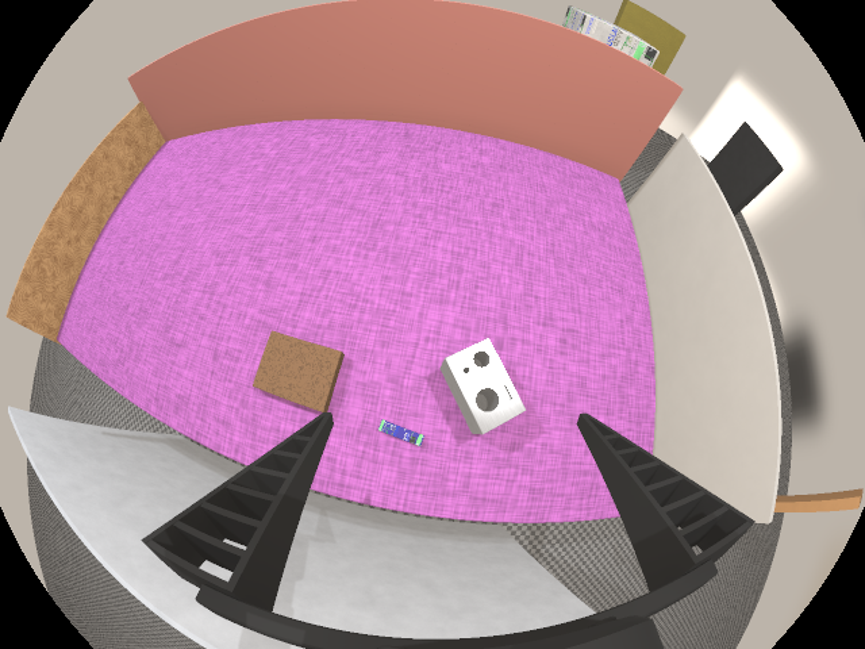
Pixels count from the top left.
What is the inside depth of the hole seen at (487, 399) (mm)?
65 mm.
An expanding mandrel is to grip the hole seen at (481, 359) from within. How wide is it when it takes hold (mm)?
24 mm.
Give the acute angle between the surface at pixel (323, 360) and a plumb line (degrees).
90 degrees.
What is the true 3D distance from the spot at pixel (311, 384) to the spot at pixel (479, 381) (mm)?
258 mm.
